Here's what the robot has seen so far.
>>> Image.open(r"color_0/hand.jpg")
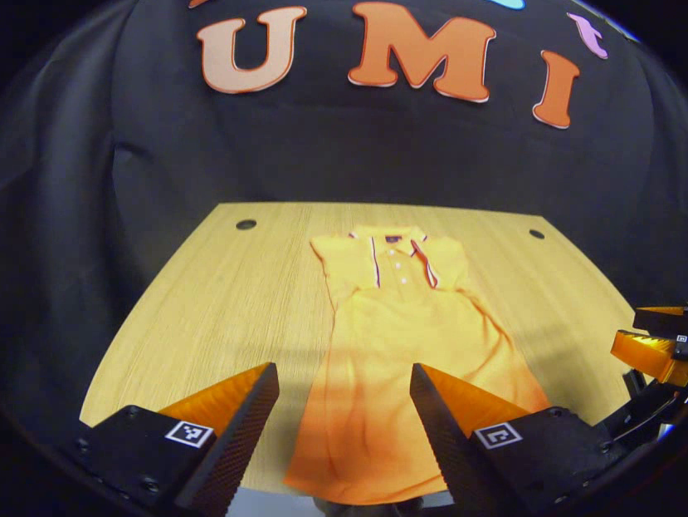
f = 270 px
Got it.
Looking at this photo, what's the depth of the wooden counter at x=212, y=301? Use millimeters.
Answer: Approx. 392 millimetres.
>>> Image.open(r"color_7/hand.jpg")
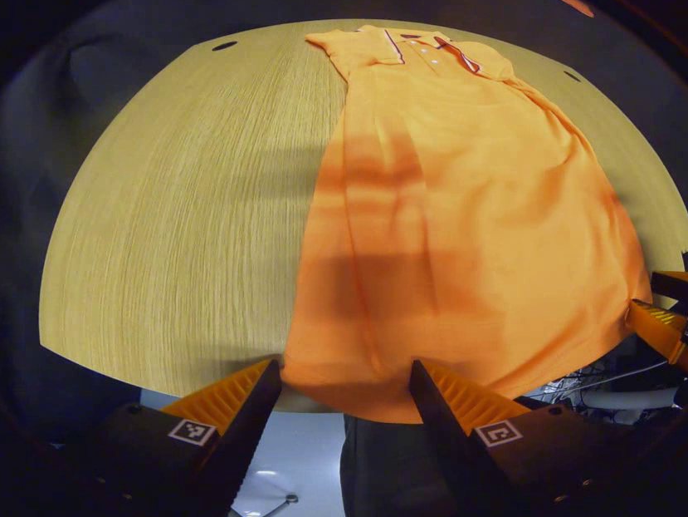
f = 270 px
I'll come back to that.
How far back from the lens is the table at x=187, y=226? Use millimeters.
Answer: Approx. 177 millimetres.
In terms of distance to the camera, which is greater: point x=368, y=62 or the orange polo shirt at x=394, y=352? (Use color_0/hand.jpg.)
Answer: Point x=368, y=62.
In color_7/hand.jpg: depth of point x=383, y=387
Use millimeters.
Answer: Approx. 144 millimetres.
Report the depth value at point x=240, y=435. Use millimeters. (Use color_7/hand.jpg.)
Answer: Approx. 78 millimetres.
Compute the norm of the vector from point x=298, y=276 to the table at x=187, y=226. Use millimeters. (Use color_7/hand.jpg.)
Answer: Approx. 101 millimetres.
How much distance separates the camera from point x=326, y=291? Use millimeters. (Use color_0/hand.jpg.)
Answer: Approx. 428 millimetres.
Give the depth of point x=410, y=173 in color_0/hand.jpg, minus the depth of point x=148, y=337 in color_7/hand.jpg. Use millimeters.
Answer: 512 millimetres.
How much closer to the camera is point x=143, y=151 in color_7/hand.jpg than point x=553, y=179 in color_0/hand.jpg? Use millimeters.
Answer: 363 millimetres.
